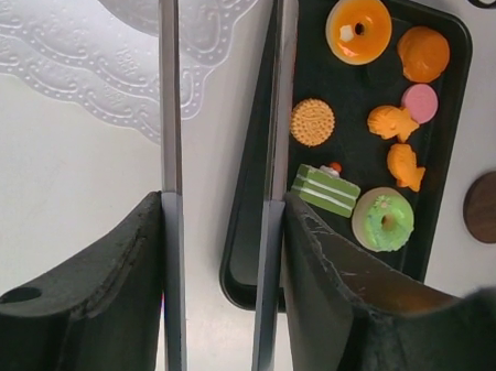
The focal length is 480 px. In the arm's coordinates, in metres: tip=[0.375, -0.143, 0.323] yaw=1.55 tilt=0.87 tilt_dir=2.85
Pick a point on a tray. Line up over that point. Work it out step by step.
Tray: at (362, 88)
Where the gripper would land: (127, 148)
Error right in the picture ≈ 0.250 m
Error up in the picture ≈ 0.060 m
Picture right, in the arm's axes = (cos(yaw), sin(yaw)) = (cos(1.55), sin(1.55)) = (0.021, 1.000)
Picture up, in the arm's axes = (-sin(yaw), cos(yaw)) = (-1.000, 0.021)
Move = error right * picture right + error up * picture up = 0.250 * (0.021, 1.000) + 0.060 * (-1.000, 0.021) = (-0.055, 0.251) m
Goal = tip + move = (0.375, -0.143) + (-0.055, 0.251) = (0.320, 0.108) m
Distance to move = sqrt((-0.055)^2 + 0.251^2) = 0.257 m
Lined up to begin with (within 0.02 m)? 0.257 >= 0.02, so no
